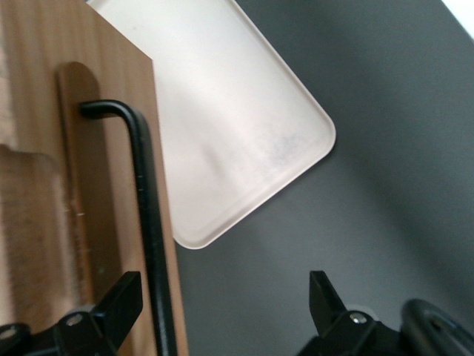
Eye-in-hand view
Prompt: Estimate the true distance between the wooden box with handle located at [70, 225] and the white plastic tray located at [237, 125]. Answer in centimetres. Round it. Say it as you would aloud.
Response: twenty-eight centimetres

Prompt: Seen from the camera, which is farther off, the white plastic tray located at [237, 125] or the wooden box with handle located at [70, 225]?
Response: the white plastic tray

